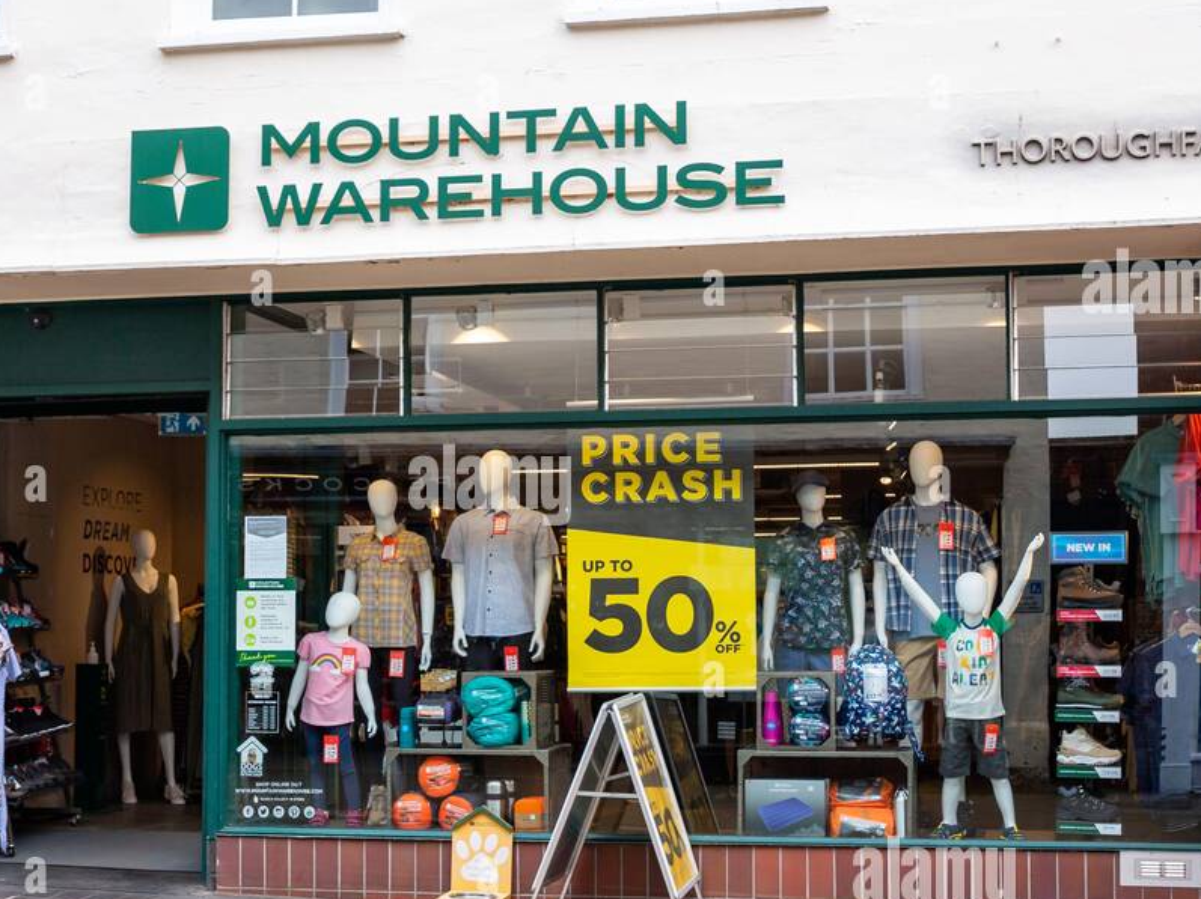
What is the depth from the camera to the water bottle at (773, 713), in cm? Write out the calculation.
Edges: (772, 687), (772, 746)
True size across the line of sight ≈ 31.5 cm
Size in the image = 746 - 687 = 59 px
Focal length ≈ 1820 px
Depth = focal length × true size / size in the image = 1820 × 31.5 / 59 = 971.7 cm
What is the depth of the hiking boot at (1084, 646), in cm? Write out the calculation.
Edges: (1054, 645), (1121, 648)
True size across the line of sight ≈ 34.1 cm
Size in the image = √((1121 - 1054)² + (648 - 645)²) = 67 px
Depth = focal length × true size / size in the image = 1820 × 34.1 / 67 = 926.3 cm
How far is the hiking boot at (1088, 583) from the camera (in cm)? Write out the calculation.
Edges: (1054, 584), (1121, 587)
True size across the line of sight ≈ 34.0 cm
Size in the image = √((1121 - 1054)² + (587 - 584)²) = 67 px
Depth = focal length × true size / size in the image = 1820 × 34.0 / 67 = 923.6 cm
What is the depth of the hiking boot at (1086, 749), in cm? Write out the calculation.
Edges: (1057, 749), (1122, 753)
True size across the line of sight ≈ 33.5 cm
Size in the image = √((1122 - 1057)² + (753 - 749)²) = 65 px
Depth = focal length × true size / size in the image = 1820 × 33.5 / 65 = 938.0 cm
